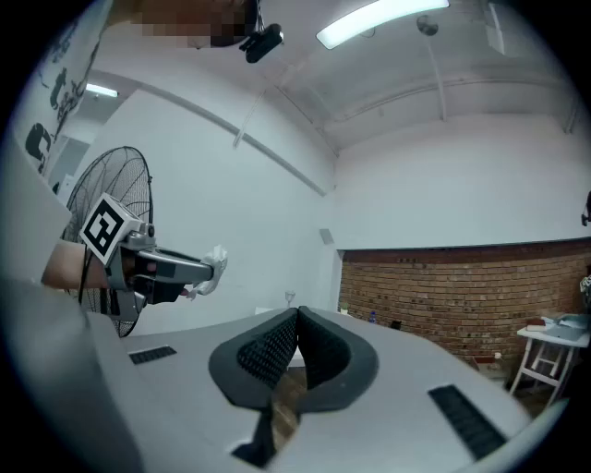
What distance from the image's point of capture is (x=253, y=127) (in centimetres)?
126.1

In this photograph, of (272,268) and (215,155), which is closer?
(215,155)

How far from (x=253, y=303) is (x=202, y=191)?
1.112 meters

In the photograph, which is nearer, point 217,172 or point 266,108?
point 217,172

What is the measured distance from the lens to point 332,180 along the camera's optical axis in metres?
2.289

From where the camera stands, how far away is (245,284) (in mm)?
1217

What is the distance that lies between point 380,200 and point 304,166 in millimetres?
1131

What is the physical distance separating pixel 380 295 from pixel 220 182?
217.2cm

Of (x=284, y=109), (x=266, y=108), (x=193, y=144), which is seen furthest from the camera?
(x=284, y=109)

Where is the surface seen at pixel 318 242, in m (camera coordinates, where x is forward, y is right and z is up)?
(1.972, 0.333, -0.077)

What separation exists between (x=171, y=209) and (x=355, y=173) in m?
2.425

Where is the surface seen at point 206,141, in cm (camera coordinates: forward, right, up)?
(100.0, -80.7, 87.1)

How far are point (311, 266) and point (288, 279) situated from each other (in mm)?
420

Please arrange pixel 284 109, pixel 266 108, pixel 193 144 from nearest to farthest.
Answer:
1. pixel 193 144
2. pixel 266 108
3. pixel 284 109

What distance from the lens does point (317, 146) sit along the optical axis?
2.040 m

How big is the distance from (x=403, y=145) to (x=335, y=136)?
1.177 m

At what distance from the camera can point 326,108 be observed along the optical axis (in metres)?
1.768

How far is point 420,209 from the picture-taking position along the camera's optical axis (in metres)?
1.289

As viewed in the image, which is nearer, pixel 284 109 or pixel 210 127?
pixel 210 127

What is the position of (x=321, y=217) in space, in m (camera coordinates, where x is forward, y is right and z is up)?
(2.071, 0.407, 0.296)

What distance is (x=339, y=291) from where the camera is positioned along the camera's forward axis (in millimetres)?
1965

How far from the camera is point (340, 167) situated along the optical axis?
2.326 metres

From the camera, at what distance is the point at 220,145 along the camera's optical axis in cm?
109.0
